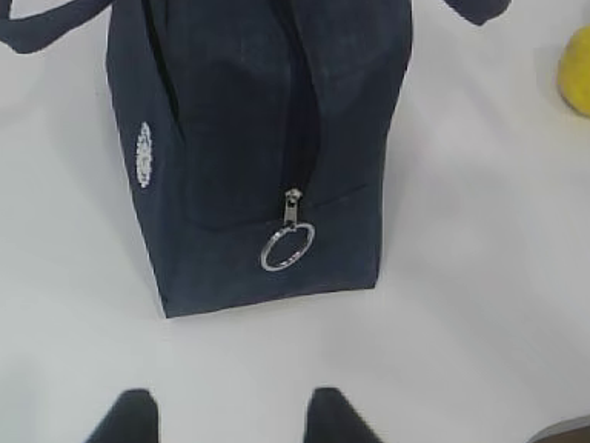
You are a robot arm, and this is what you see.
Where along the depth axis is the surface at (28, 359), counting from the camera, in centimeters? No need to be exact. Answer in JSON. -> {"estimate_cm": 39}
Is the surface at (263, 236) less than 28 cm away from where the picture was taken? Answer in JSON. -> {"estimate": false}
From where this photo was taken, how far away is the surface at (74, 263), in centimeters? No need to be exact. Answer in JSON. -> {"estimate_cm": 43}
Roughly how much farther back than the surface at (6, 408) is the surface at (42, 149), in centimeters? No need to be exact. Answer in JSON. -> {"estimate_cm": 10}
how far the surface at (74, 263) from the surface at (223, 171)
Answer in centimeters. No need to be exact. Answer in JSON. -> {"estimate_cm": 14}
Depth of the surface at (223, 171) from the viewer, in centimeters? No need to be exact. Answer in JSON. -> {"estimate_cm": 33}
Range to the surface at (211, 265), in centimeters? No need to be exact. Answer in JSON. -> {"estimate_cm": 38}
